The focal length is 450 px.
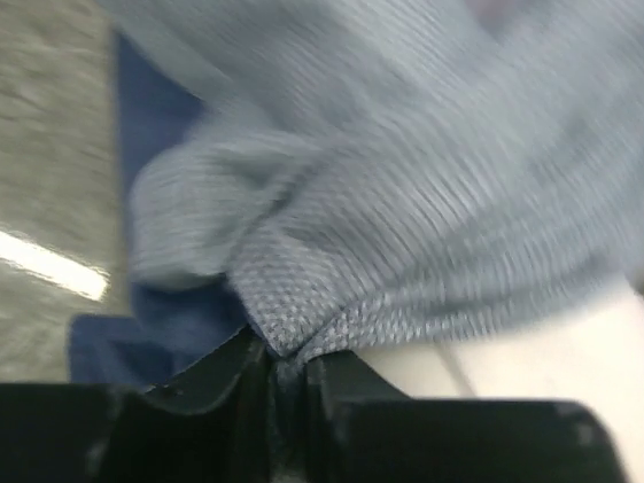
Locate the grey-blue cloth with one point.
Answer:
(404,209)

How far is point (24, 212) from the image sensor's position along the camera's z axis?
31.3 cm

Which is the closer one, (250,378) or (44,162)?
(250,378)

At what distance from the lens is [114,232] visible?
0.338 meters

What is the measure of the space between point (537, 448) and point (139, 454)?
0.034 meters

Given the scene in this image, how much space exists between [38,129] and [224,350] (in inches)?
12.34

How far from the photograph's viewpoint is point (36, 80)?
13.06 inches

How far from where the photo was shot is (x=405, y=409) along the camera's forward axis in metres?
0.033

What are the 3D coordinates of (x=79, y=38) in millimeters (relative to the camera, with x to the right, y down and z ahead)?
(-191, -160, 352)

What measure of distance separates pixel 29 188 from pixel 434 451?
0.364 meters

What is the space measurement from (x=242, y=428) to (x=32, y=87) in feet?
1.168

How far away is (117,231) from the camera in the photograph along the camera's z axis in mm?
340

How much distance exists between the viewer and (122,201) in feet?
1.130

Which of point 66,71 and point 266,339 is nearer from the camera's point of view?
point 266,339

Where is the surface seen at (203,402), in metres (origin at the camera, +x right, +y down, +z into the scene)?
(-0.018, 0.025, 0.069)

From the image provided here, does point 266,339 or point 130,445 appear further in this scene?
point 266,339

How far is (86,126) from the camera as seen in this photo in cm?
34.3

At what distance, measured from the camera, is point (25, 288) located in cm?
30.4
